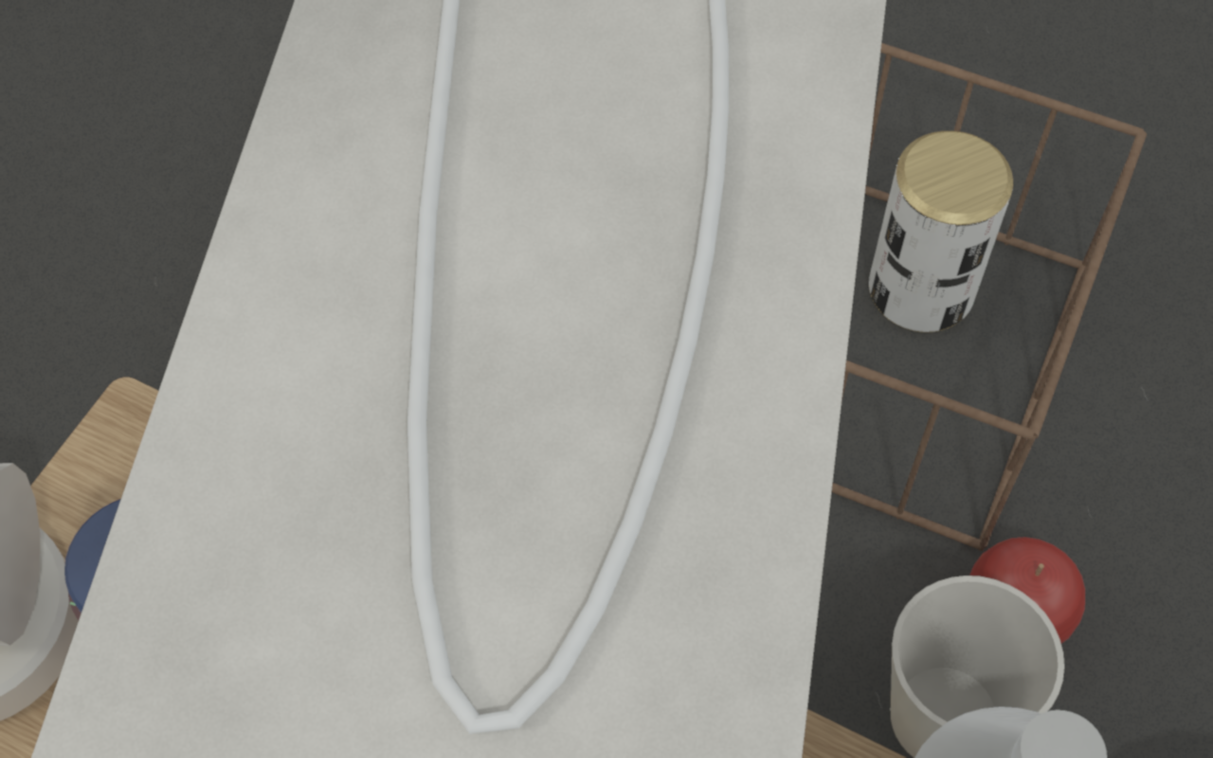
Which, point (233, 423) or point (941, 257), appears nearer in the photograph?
point (233, 423)

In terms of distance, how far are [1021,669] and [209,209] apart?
579mm

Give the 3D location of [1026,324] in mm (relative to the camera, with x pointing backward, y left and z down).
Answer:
(-1052, -261, -34)

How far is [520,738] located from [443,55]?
18.0 centimetres

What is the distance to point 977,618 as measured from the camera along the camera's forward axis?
88.9 centimetres

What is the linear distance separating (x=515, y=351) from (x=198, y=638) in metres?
0.10

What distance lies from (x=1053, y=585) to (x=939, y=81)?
39.9cm

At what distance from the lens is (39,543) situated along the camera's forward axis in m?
0.91

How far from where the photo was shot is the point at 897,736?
0.91m

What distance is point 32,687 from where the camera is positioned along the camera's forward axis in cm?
91.1

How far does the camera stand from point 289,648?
1.168ft

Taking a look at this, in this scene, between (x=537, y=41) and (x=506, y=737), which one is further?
(x=537, y=41)

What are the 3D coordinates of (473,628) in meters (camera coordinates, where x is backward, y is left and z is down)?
(-0.359, 0.028, 0.053)

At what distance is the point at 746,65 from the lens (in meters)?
0.44

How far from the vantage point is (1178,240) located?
108.4 cm

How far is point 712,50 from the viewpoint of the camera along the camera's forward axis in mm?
440

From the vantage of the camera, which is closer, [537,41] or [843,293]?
[843,293]

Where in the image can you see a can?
(939, 229)
